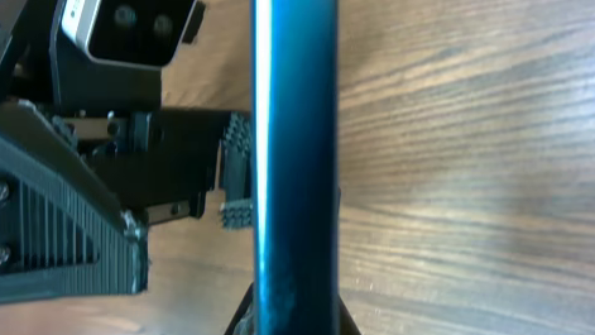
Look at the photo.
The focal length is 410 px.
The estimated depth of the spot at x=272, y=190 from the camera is 6 centimetres.
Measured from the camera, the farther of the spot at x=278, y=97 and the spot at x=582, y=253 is the spot at x=582, y=253.
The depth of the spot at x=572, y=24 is 26 centimetres.
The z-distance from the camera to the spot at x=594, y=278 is 25 centimetres.
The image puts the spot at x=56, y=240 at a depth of 12 centimetres.
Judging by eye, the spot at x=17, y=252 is 12 centimetres from the camera.
